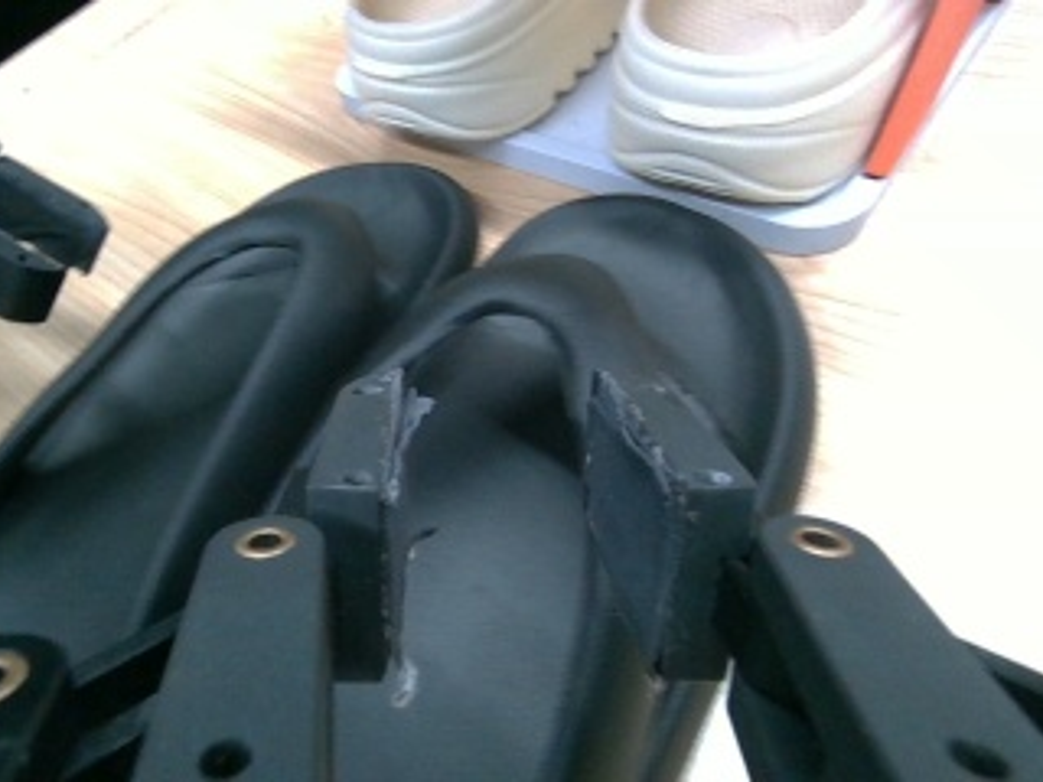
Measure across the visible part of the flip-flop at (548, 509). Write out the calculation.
Actual size ≈ 4.9 cm
Edges: (330, 417), (714, 579)
Size in the image = √((714 − 330)² + (579 − 417)²) = 417 px
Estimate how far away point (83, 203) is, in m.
0.237
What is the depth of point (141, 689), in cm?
6.5
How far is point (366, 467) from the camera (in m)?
0.079
